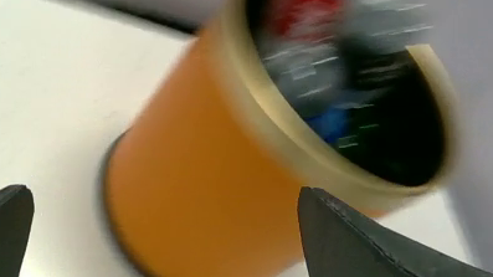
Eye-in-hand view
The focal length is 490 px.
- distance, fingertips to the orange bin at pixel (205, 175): 22.7 centimetres
